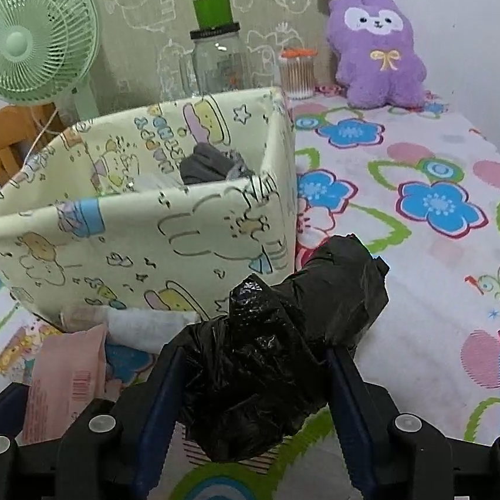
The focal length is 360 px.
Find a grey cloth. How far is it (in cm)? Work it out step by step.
Location: (208, 163)
Opposite edges: (180, 165), (242, 157)
Apparent size = √((242 - 180)² + (165 - 157)²) = 63 px
Real size ≈ 5.0 cm
Distance = focal length × real size / apparent size = 360 × 5.0 / 63 = 28.6 cm
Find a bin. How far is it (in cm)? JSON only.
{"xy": [139, 236], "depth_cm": 17.2}
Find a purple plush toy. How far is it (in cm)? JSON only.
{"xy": [377, 49], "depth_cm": 42.7}
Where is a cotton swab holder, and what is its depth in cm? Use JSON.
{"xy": [296, 73], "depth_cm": 50.6}
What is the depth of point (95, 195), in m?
0.314
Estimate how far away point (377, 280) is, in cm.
13.1
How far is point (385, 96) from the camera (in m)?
0.452
